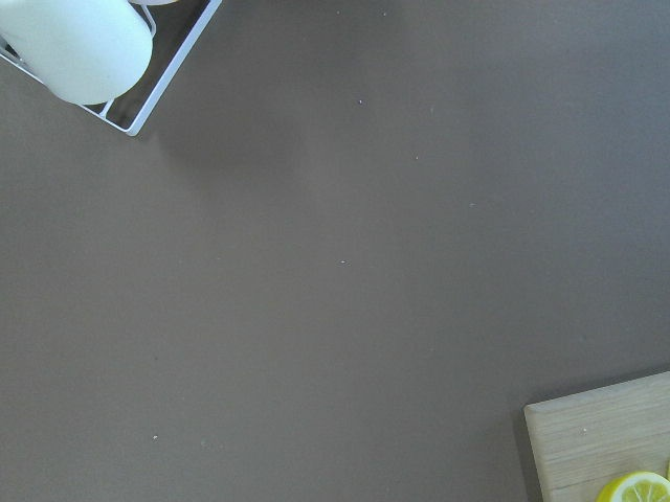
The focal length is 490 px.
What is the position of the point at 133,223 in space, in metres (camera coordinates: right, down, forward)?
(-0.162, -0.025, 0.391)

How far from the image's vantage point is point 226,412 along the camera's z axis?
38.8cm

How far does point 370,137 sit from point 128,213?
0.674 ft

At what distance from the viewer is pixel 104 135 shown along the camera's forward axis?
39.3cm

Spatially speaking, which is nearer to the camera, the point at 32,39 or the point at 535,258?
the point at 32,39

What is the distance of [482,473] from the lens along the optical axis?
395mm

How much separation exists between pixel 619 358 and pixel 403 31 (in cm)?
32.6

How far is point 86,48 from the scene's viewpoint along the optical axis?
0.272 meters

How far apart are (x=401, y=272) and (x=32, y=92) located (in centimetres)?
33.2

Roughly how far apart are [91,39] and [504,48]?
0.315 metres

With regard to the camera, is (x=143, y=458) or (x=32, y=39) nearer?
(x=32, y=39)

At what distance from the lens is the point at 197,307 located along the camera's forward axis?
0.391 m

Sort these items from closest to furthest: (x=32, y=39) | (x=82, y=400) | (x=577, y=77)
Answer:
(x=32, y=39) < (x=82, y=400) < (x=577, y=77)

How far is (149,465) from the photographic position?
0.384 meters

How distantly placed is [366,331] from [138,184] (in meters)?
0.219

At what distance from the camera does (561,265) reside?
0.404 m

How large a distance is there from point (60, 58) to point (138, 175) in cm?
13.2

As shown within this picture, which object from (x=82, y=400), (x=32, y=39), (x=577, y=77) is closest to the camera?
(x=32, y=39)

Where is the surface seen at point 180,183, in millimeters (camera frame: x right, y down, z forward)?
(-125, -57, 394)

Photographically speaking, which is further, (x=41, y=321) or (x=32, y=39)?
(x=41, y=321)

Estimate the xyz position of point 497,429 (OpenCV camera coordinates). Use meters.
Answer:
(0.132, 0.143, 0.397)

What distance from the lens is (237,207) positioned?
15.56 inches

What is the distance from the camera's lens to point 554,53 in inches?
16.16
